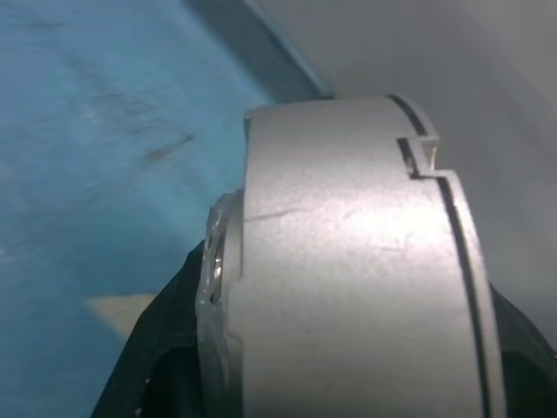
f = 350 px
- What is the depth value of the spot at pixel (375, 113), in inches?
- Close to 2.9 in.
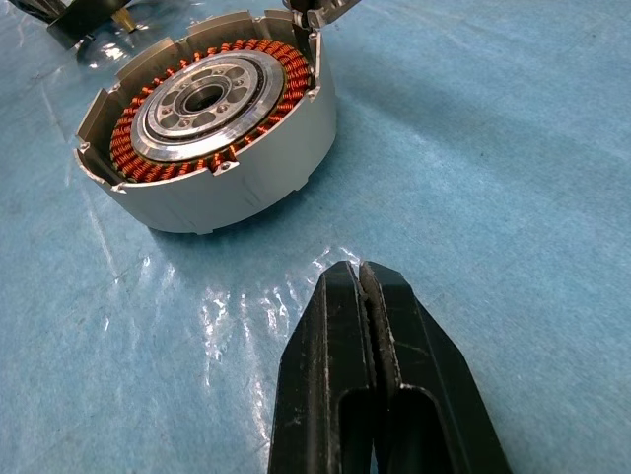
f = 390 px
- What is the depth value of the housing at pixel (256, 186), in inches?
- Close to 4.6 in.
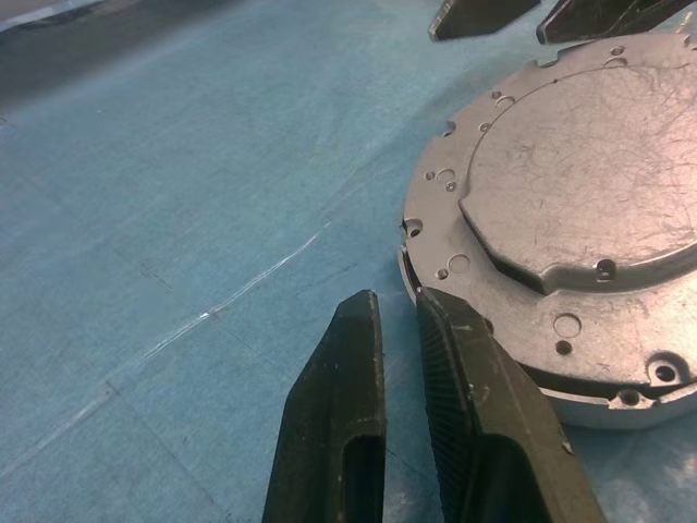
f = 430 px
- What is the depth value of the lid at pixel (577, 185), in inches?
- Close to 3.8 in.
